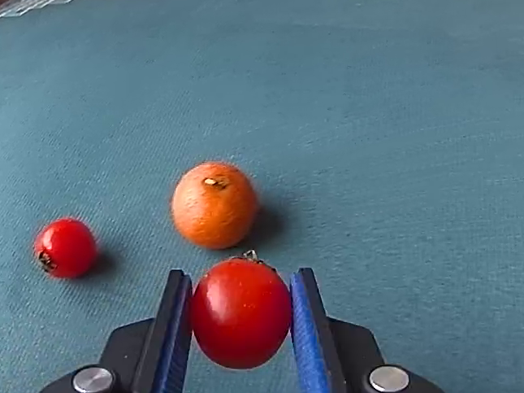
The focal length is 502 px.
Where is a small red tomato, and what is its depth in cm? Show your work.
Pixel: (66, 248)
Edges: (51, 223), (81, 277)
Size in pixels = √((81 - 51)² + (277 - 223)²) = 62 px
True size ≈ 2.9 cm
Depth = focal length · true size / size in pixels = 502 · 2.9 / 62 = 23.5 cm
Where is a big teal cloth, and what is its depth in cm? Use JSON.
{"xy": [406, 74], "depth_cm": 31.2}
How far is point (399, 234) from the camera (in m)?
0.221
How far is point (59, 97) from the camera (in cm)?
34.7
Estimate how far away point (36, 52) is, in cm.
41.1
